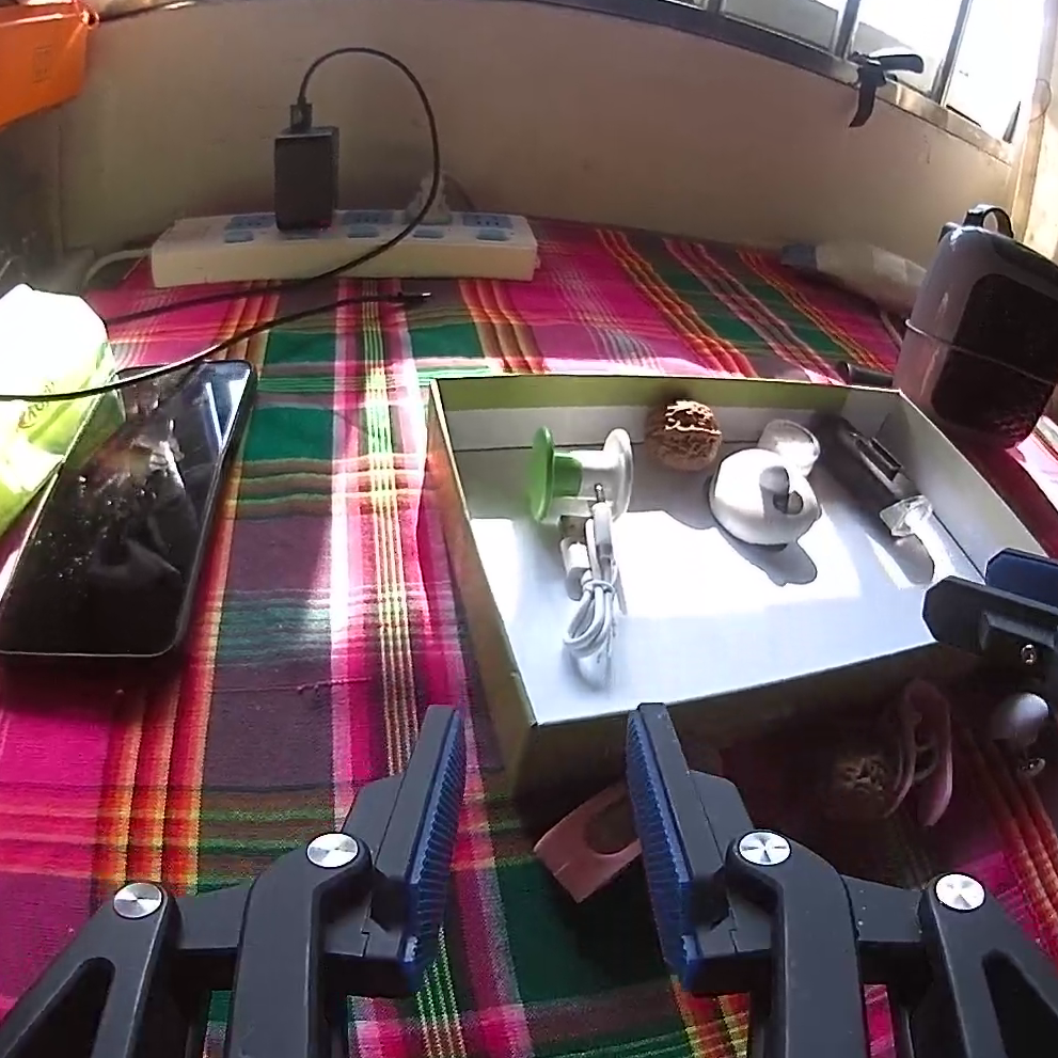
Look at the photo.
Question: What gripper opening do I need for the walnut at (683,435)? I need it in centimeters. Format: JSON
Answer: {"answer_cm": 3.1}

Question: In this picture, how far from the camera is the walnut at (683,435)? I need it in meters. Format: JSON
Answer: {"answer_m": 0.254}

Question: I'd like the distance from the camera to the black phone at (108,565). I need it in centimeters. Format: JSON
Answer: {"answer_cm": 18.1}

